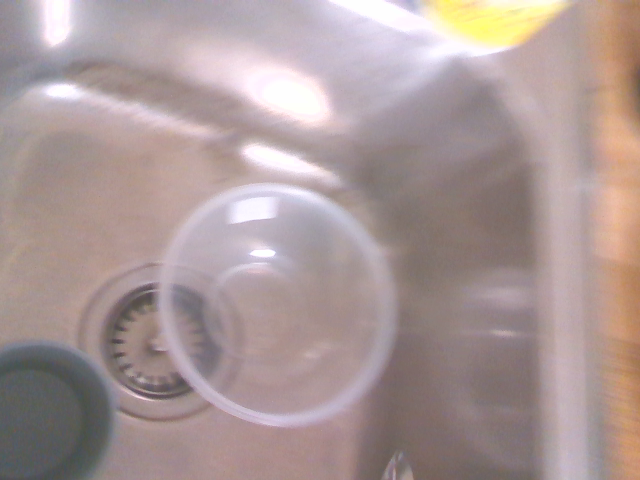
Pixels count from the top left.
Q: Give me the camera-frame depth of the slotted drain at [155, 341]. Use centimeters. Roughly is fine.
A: Maybe 44 centimeters.
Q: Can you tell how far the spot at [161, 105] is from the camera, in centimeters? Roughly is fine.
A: Close to 48 centimeters.
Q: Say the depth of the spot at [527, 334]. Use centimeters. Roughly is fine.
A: It's roughly 37 centimeters from the lens.
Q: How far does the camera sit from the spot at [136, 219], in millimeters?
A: Estimated at 451 millimeters.
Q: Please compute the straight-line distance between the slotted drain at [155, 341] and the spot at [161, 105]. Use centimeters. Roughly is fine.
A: roughly 18 centimeters
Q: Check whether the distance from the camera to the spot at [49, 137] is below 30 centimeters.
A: No
